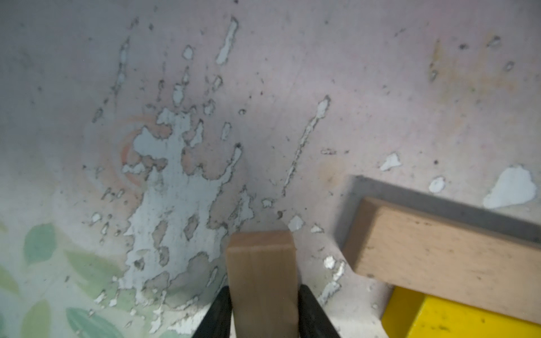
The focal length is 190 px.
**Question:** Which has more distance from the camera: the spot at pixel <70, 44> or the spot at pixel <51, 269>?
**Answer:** Probably the spot at pixel <51, 269>.

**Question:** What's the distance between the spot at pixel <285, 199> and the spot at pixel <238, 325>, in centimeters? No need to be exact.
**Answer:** Around 5cm.

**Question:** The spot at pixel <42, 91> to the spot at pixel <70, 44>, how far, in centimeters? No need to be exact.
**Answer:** About 2cm, straight-line.

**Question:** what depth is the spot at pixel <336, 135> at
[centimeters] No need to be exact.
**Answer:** The camera is 8cm from the spot at pixel <336, 135>.

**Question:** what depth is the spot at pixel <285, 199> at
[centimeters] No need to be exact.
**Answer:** Its depth is about 9cm.

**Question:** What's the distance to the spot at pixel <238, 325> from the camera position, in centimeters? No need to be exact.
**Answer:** Its depth is about 8cm.

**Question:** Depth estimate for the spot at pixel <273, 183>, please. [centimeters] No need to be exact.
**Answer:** Around 8cm.

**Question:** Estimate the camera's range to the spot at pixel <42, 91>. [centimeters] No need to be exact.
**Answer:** 8cm or so.

